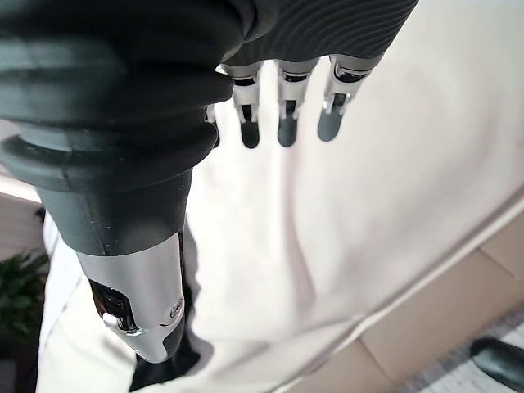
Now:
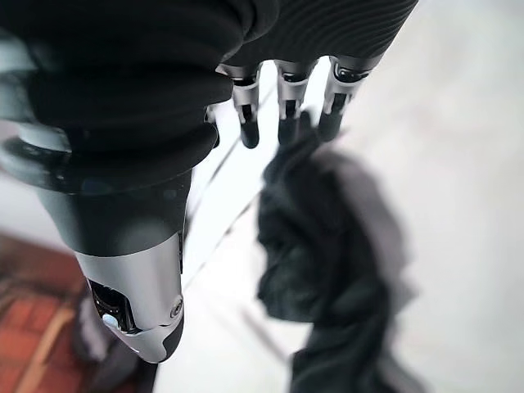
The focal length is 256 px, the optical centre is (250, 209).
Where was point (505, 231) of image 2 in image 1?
[247, 245]
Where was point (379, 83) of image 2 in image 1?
hidden
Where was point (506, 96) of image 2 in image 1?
[247, 163]
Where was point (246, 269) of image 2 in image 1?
hidden
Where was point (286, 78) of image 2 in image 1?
on the gripper
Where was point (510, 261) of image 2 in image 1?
[251, 263]
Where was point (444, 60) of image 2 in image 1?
[223, 131]
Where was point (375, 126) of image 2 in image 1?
hidden
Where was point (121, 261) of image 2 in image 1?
on the gripper
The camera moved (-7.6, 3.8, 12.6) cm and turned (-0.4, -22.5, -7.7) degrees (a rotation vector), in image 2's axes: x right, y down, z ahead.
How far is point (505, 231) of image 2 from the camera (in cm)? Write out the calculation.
Match in image 1: (247, 245)
Lens distortion: small
With the camera's turn undone = (247, 245) rotated by (0.4, 22.5, 7.7) degrees = (347, 252)
Shift in x = 347 - 505 = -158 px
Pixels from centre = 347 - 250 = 97 px
Depth = (focal length · move right - pixels from centre · move ahead) / shift = (256 · (-7.6) - 97 · 12.6) / (-158) = (-1945.6 - 1222.2) / (-158) = -3167.8 / (-158) = 20.0 cm
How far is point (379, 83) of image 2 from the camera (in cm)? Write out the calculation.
Match in image 1: hidden, so can't triangulate
Estimated depth ≈ 35.2 cm
